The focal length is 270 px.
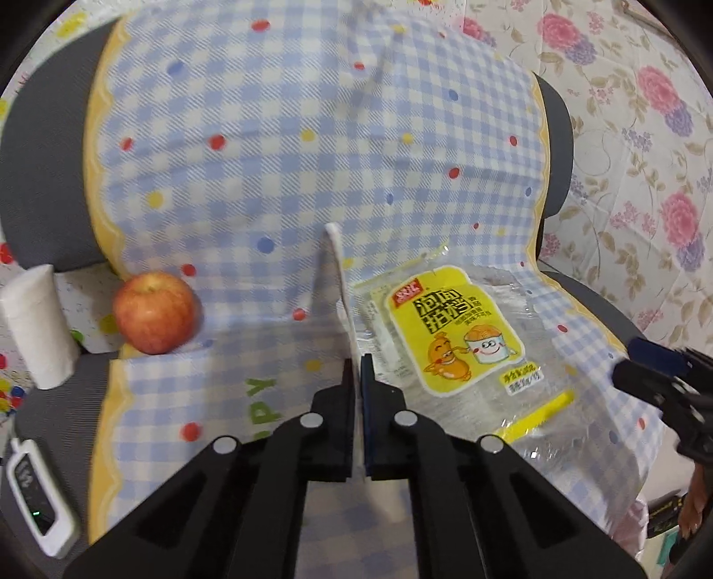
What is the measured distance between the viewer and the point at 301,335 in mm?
230

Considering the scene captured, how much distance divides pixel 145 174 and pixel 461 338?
27.5cm

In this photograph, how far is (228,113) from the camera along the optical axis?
0.511ft

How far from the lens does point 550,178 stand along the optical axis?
12.96 inches

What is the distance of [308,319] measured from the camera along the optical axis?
0.915 ft

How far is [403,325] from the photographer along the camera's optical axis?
0.222 meters

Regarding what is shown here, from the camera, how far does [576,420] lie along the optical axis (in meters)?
0.125

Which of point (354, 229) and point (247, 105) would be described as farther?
point (354, 229)

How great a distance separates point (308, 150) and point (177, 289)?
162 millimetres

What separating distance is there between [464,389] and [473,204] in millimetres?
254

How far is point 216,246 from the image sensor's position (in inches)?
8.54

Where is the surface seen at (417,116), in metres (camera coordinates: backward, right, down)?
(-0.228, 0.063, -0.187)

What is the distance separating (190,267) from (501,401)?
27.0 centimetres

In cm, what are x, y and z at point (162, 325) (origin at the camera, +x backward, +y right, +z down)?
(-18.4, -15.8, 2.0)

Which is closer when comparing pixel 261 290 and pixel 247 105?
pixel 247 105

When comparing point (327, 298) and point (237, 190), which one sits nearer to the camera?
point (237, 190)

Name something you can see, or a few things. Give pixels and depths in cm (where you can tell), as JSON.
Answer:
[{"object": "apple", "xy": [154, 311], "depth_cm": 18.0}, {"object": "white paper roll", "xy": [38, 320]}]

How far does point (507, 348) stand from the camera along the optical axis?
164mm
